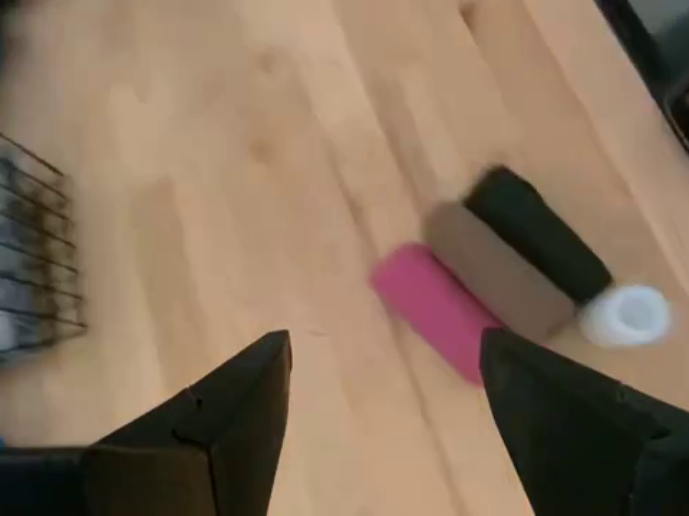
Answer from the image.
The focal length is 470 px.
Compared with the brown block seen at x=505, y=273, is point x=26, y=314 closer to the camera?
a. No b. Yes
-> a. No
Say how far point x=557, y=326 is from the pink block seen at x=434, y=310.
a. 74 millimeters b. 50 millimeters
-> a. 74 millimeters
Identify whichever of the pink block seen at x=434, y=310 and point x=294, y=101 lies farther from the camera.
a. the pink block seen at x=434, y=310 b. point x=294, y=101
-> b. point x=294, y=101
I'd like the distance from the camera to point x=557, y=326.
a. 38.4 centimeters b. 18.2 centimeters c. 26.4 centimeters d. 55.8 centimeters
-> c. 26.4 centimeters
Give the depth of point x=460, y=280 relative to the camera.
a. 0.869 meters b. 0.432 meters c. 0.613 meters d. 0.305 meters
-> d. 0.305 meters
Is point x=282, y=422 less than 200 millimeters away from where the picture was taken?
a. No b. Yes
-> b. Yes
